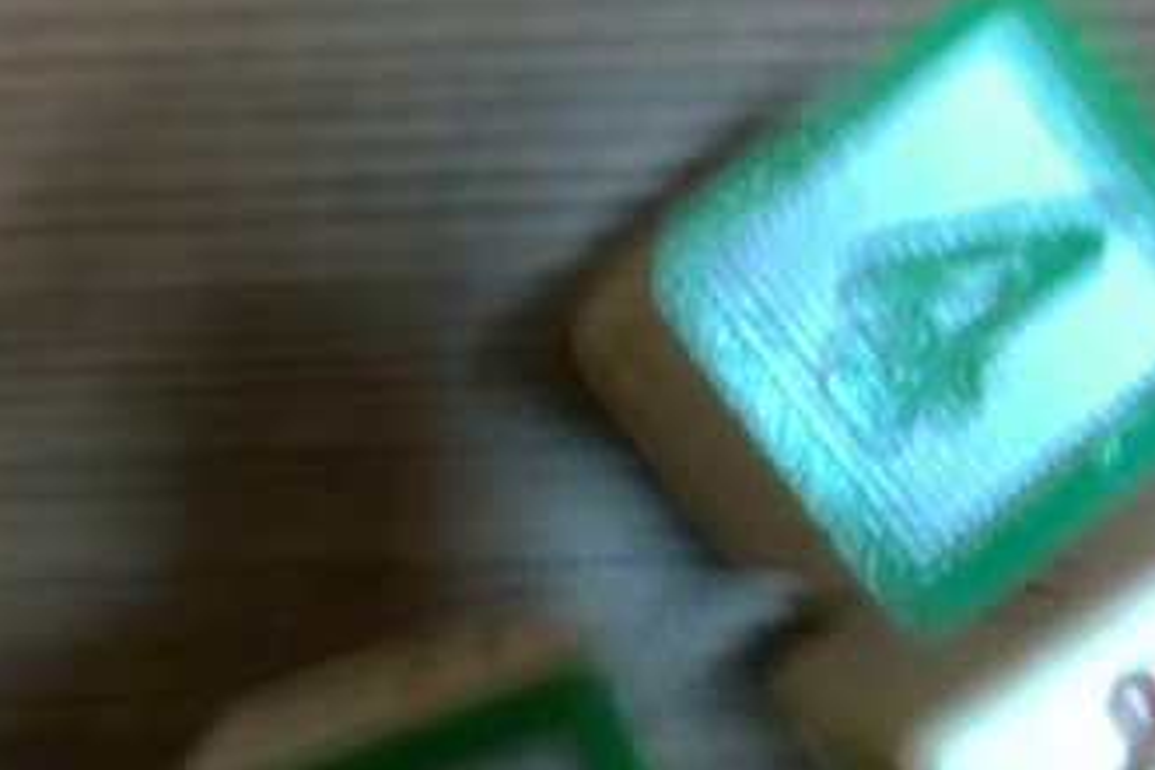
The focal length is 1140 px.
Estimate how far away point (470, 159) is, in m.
0.098
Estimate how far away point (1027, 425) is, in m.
0.067
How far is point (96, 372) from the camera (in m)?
0.099
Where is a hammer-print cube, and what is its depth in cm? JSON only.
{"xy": [943, 316], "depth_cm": 6.7}
